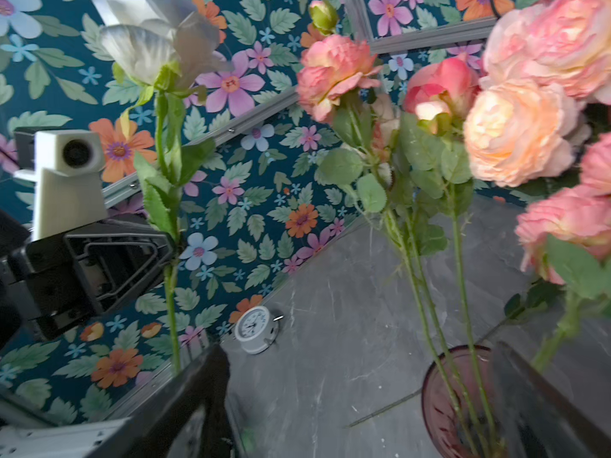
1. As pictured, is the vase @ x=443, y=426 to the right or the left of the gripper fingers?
right
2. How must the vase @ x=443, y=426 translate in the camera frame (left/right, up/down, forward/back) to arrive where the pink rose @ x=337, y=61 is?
left by 9.5 cm, up by 29.7 cm, back by 3.4 cm
